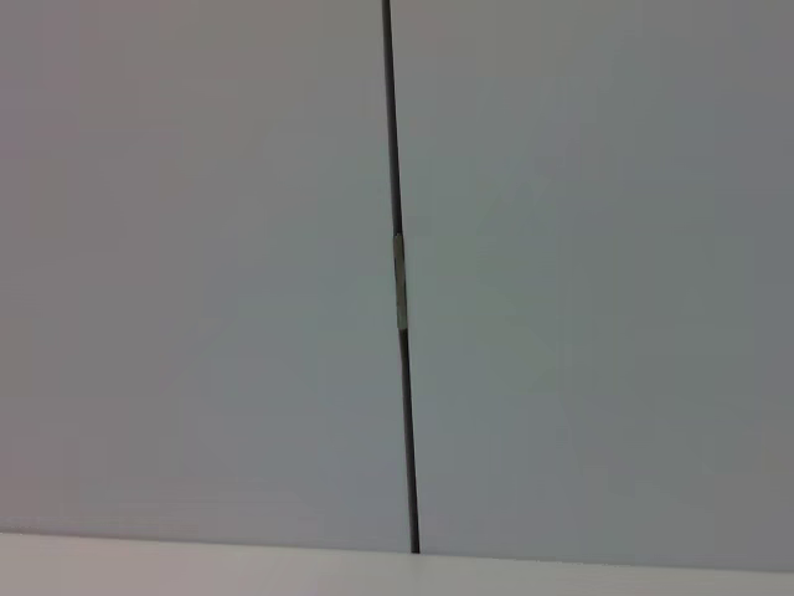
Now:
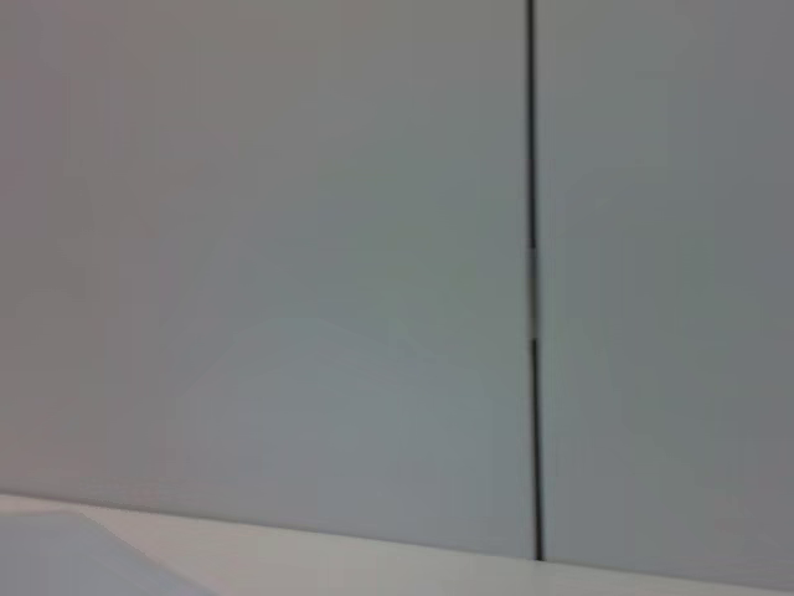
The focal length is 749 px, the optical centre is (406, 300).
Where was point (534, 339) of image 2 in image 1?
[404, 329]
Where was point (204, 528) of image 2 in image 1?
[67, 543]
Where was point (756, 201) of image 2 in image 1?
[612, 183]
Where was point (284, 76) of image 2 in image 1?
[128, 55]
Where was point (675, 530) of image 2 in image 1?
[550, 515]
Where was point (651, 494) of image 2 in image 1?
[525, 480]
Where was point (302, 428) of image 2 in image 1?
[169, 433]
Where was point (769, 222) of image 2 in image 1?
[626, 204]
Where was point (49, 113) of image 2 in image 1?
out of view
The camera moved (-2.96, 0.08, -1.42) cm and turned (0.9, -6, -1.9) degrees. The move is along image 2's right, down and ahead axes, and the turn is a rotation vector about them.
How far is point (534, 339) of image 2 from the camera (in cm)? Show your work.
Match in image 1: (404, 329)
Lens distortion: small
Corrected for the turn = (404, 329) rotated by (-0.9, 6, 1.9) degrees = (482, 342)
Disparity in x = 482 − 534 = -52 px
Pixels from centre = 482 − 406 = 76 px
Depth = (focal length × move right − pixels from centre × move ahead) / disparity = (749 × (-2.96) − 76 × (-1.42)) / (-52) = (-2217.04 − (-107.92)) / (-52) = -2109.12 / (-52) = 40.6 cm
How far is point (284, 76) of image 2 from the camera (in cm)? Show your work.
Match in image 1: (128, 55)
Lens distortion: small
Corrected for the turn = (128, 55) rotated by (-0.9, 6, 1.9) degrees = (223, 68)
Disparity in x = 223 − 284 = -61 px
Pixels from centre = 223 − 406 = -183 px
Depth = (focal length × move right − pixels from centre × move ahead) / disparity = (749 × (-2.96) − (-183) × (-1.42)) / (-61) = (-2217.04 − 259.86) / (-61) = -2476.9 / (-61) = 40.6 cm
